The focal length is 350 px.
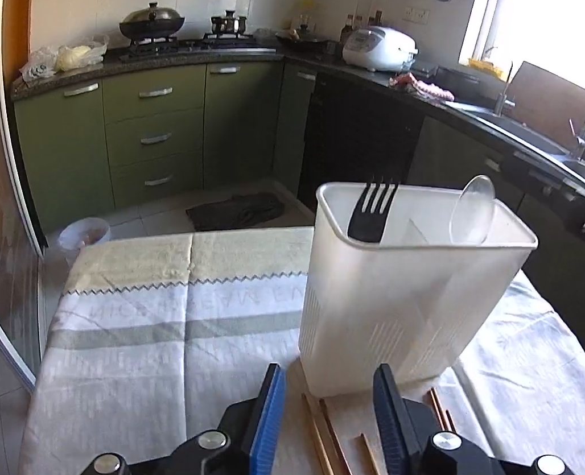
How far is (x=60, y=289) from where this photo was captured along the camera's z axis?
1246 millimetres

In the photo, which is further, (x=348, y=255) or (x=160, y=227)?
(x=160, y=227)

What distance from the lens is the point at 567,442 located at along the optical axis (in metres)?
0.216

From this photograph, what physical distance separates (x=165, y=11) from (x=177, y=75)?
38.3 centimetres

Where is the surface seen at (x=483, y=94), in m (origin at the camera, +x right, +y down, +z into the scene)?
(0.814, -0.668, 1.298)

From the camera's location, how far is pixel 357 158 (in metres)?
1.342

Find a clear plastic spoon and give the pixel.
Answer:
(473, 213)

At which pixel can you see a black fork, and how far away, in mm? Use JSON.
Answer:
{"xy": [372, 213], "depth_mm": 226}

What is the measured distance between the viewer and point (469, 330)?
9.33 inches

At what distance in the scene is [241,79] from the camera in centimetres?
155.4

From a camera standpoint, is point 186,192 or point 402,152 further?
point 186,192

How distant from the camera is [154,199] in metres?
1.684

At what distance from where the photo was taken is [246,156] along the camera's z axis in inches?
72.32

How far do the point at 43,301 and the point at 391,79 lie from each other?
1.605 meters

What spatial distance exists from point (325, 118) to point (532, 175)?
1.364 meters

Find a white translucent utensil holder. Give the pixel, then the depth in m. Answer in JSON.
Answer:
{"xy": [404, 309], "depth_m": 0.201}

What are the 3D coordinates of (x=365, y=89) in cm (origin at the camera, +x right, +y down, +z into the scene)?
(25.3, -55.6, 120.1)

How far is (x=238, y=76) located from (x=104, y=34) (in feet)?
2.722

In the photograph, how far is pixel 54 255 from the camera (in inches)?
55.36

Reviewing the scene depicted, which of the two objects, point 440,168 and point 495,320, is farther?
point 440,168
